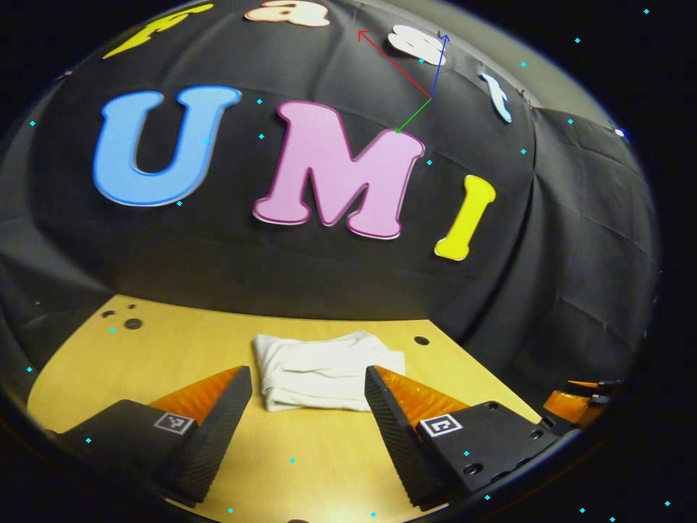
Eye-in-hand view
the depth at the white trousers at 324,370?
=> Roughly 47 centimetres.
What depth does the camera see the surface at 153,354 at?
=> Roughly 33 centimetres.
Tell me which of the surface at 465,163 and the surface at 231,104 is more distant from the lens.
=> The surface at 465,163.
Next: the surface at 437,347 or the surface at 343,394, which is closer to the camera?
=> The surface at 343,394.
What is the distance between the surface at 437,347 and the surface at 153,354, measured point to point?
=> Roughly 84 centimetres.
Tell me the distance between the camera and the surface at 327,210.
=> Roughly 48 centimetres.
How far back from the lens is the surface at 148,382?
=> Roughly 26 centimetres.
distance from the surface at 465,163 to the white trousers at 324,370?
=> Roughly 71 centimetres.
